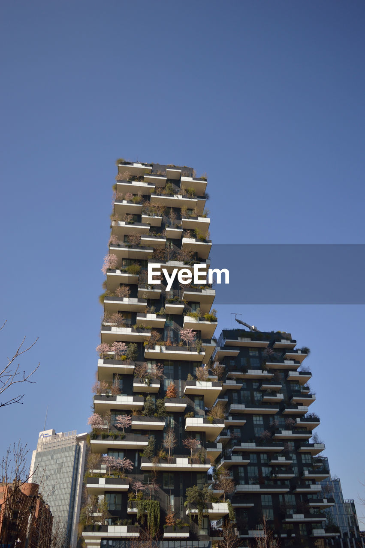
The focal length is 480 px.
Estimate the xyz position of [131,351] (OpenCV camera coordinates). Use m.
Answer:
(-5.74, 8.63, 53.34)

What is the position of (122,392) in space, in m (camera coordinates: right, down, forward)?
(-6.65, 13.08, 52.56)

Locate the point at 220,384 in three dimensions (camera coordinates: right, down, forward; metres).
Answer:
(4.22, 12.24, 52.81)

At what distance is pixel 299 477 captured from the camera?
75688mm

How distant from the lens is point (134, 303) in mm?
55875

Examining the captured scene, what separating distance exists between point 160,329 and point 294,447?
3756 cm

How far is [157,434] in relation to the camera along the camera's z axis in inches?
1973

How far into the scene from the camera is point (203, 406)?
5272cm

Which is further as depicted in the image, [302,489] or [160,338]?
[302,489]

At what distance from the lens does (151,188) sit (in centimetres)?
6419

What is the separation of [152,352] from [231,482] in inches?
952

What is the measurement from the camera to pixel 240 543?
63.8 m

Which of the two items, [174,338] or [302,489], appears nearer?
[174,338]

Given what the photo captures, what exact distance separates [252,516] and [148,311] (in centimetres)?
3668

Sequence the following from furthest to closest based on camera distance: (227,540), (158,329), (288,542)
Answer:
(288,542) > (158,329) > (227,540)

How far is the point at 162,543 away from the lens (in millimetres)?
43781

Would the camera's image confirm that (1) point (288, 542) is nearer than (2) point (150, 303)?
No

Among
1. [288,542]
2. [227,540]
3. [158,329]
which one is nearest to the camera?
[227,540]

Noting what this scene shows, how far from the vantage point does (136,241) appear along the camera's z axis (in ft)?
200

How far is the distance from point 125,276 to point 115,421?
1706cm

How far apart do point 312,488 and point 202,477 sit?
106 feet

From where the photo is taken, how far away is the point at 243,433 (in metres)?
77.6

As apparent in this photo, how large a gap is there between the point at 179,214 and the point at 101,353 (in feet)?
71.9
